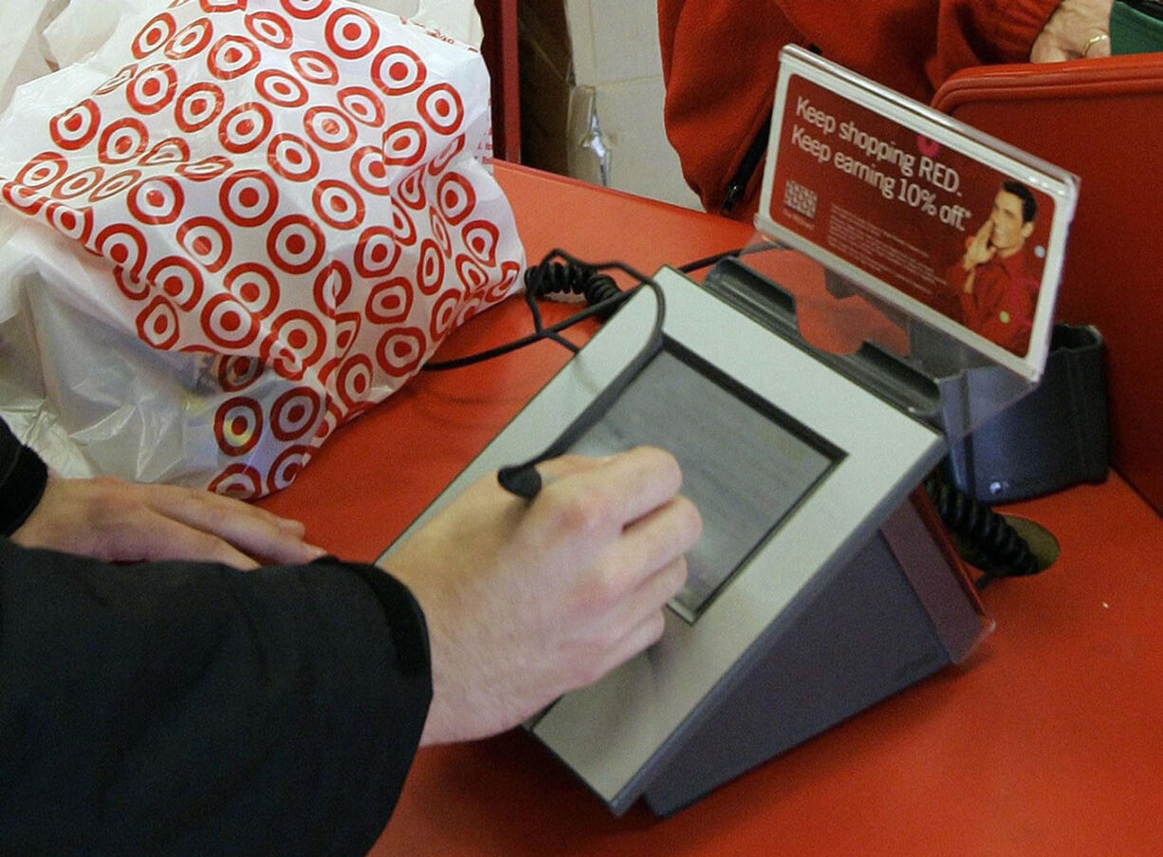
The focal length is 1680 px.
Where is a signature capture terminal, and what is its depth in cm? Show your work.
Position in the image: (778, 496)
Edge pixels: (668, 810), (912, 107)
Apparent size = √((912 - 668)² + (810 - 107)²) = 744 px
Real size ≈ 32.8 cm
Distance from the camera = focal length × real size / apparent size = 1680 × 32.8 / 744 = 74.1 cm
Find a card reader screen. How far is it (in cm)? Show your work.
Position in the image: (714, 458)
Edge pixels: (652, 361), (766, 537)
Apparent size = √((766 - 652)² + (537 - 361)²) = 210 px
Real size ≈ 9.3 cm
Distance from the camera = focal length × real size / apparent size = 1680 × 9.3 / 210 = 74.4 cm
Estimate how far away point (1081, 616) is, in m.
0.83
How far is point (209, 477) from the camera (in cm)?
92.4
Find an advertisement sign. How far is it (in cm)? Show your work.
Position in the image: (916, 210)
Edge pixels: (775, 104), (1051, 307)
Apparent size = √((1051 - 775)² + (307 - 104)²) = 343 px
Real size ≈ 15.3 cm
Distance from the camera = focal length × real size / apparent size = 1680 × 15.3 / 343 = 74.9 cm
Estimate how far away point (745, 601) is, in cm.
71.5
